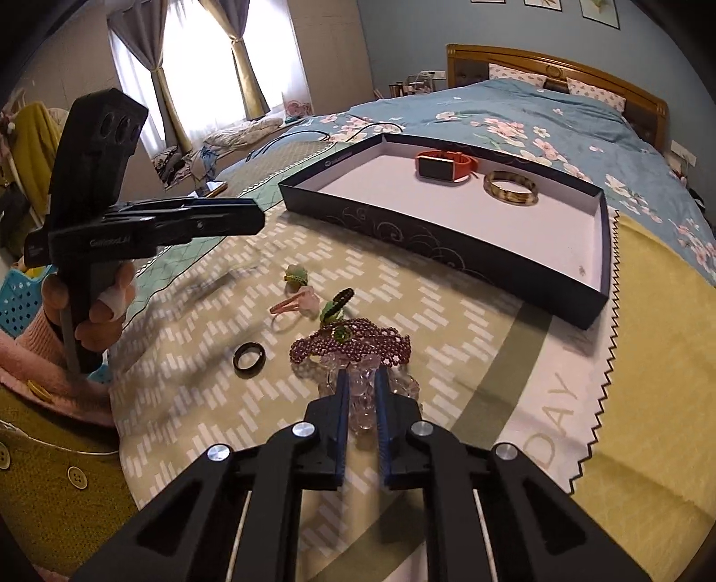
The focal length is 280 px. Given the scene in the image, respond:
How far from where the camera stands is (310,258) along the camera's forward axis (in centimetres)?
21.7

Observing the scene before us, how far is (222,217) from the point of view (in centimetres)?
13.8

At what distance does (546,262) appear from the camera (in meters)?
0.173

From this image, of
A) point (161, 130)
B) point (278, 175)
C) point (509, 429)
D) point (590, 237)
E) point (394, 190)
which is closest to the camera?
point (509, 429)

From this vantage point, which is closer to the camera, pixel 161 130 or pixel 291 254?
pixel 291 254

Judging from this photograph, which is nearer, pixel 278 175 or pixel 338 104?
pixel 278 175

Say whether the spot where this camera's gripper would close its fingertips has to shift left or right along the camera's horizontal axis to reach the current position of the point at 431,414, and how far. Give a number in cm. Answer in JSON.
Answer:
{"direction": "right", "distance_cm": 3.4}

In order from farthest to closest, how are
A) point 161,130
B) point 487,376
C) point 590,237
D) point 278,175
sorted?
point 161,130, point 278,175, point 590,237, point 487,376

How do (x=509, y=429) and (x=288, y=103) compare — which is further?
(x=288, y=103)

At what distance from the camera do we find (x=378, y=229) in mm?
208

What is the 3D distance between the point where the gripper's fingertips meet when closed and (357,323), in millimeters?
42

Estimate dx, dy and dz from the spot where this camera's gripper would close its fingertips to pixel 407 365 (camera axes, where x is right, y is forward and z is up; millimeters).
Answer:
(24, 12, 8)

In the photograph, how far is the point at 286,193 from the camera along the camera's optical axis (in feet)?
0.844

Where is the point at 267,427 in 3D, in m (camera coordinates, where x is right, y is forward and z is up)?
(-0.049, 0.131, -0.062)

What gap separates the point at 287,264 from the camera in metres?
0.216

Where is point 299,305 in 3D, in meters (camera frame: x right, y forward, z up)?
(-0.041, 0.182, 0.003)

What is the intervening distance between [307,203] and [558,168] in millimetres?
548

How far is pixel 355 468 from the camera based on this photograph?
0.113m

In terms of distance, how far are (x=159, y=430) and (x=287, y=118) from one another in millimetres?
2730

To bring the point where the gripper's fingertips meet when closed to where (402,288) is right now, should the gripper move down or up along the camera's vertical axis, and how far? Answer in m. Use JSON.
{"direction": "up", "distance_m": 0.051}

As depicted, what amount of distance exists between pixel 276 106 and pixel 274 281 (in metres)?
2.817

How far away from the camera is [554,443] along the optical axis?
0.319 feet

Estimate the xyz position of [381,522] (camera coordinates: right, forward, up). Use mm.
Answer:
(10, 94, -93)

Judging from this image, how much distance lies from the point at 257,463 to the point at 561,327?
0.571ft

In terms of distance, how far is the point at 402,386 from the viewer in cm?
13.0

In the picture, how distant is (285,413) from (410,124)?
3.401 feet

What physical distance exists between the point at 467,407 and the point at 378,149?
352 millimetres
